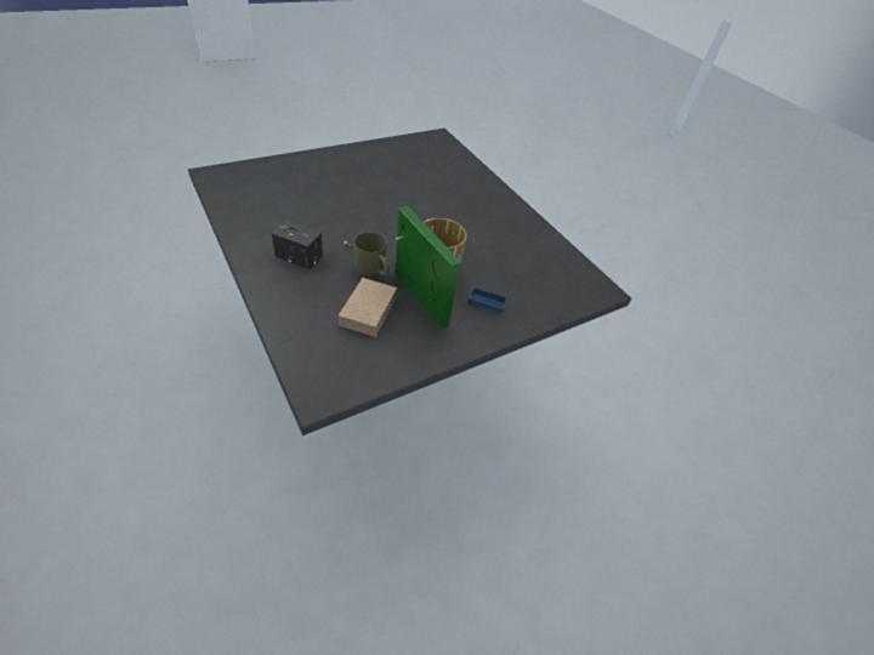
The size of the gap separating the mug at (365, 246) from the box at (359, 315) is 3.1cm.
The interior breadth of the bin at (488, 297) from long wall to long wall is 3.7cm.
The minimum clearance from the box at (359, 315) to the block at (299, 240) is 13.5cm.
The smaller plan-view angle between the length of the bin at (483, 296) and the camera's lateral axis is 18 deg.
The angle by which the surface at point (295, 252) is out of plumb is 0 deg.
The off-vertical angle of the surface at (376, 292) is 90 deg.
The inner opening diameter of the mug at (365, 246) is 7.3cm.
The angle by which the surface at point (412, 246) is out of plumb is 0 deg.
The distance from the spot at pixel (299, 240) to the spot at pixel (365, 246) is 15.5cm.
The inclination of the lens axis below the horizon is 47 deg.
